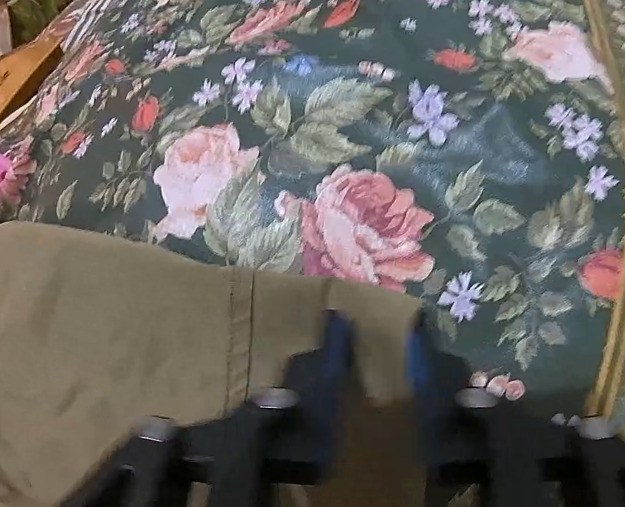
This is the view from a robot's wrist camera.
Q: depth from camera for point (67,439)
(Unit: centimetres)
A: 10.9 centimetres.
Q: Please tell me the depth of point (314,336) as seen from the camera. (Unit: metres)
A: 0.117 metres.
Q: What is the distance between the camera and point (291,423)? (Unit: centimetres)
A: 7.6 centimetres.
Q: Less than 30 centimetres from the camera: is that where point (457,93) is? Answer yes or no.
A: Yes.
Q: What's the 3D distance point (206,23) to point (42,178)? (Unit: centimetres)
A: 18.9 centimetres.
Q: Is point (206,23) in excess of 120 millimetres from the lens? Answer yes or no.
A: Yes.
